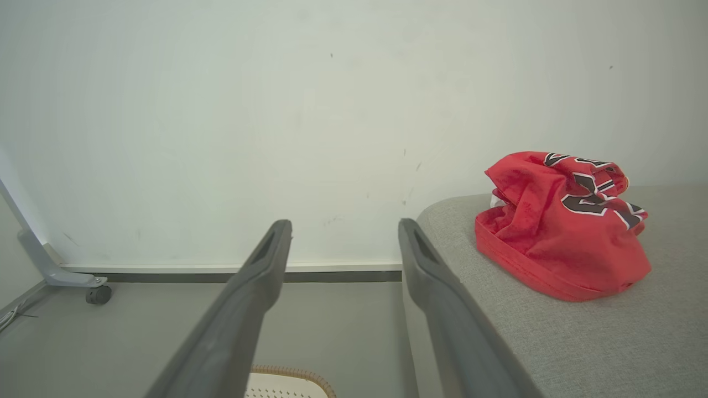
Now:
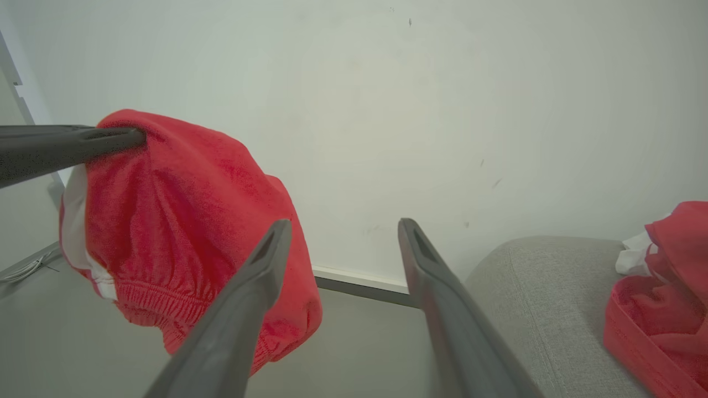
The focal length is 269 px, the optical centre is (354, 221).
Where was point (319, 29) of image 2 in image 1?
[260, 66]
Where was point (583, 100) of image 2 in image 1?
[461, 98]
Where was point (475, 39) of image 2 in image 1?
[378, 64]
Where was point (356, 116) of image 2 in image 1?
[300, 130]
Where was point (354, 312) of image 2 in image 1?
[326, 295]
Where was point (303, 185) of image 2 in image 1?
[264, 193]
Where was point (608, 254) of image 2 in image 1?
[487, 200]
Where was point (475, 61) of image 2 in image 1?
[381, 79]
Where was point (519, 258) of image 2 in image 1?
[432, 214]
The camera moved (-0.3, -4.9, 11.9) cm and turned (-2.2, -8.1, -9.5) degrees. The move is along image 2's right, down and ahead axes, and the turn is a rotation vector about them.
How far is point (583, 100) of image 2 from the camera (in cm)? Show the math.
Match in image 1: (461, 98)
Lens distortion: too large to triangulate
Estimated depth ≈ 38.3 cm
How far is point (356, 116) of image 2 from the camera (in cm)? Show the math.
Match in image 1: (300, 130)
Lens distortion: small
With the camera's turn undone = (300, 130) rotated by (2.2, 8.1, 9.5) degrees = (355, 115)
Disparity in x = 355 - 356 = -1 px, too small to triangulate
Estimated depth ≈ 48.1 cm
